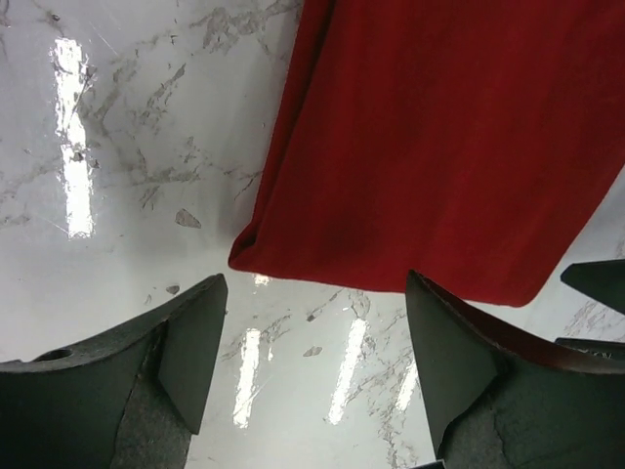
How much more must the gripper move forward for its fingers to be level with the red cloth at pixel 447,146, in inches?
2.0 inches

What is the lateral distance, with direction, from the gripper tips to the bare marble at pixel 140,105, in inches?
left: 2.4 inches

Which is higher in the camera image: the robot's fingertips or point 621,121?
point 621,121

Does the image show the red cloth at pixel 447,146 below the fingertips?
no

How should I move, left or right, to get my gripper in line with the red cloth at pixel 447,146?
right

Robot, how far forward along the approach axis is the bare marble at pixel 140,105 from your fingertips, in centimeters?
3.8 centimeters

